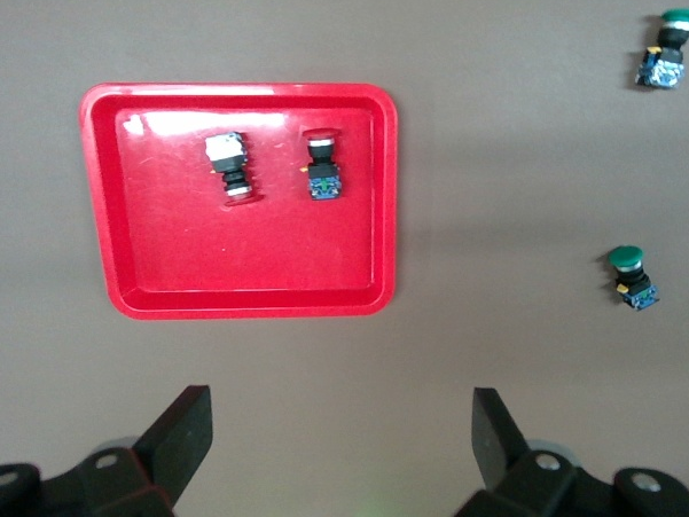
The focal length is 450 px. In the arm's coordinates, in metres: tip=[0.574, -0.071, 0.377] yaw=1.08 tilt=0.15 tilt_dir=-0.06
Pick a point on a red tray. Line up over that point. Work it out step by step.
Red tray: at (187, 253)
Where the gripper would land: (341, 228)
Offset right in the image ≈ -0.185 m
Offset up in the image ≈ -0.024 m
Image right, in the arm's axes = (cos(yaw), sin(yaw)) = (cos(1.08), sin(1.08)) = (0.471, 0.882)
Image up, in the arm's axes = (-sin(yaw), cos(yaw)) = (-0.882, 0.471)
Move = offset right × image right + offset up × image up = -0.185 × (0.471, 0.882) + (-0.024) × (-0.882, 0.471) = (-0.066, -0.174) m
Target = tip + move = (0.574, -0.071) + (-0.066, -0.174) = (0.508, -0.245) m
Length of the move = √((-0.066)² + (-0.174)²) = 0.186 m
Lined up before moving (within 0.02 m)? 0.186 ≥ 0.02, so no
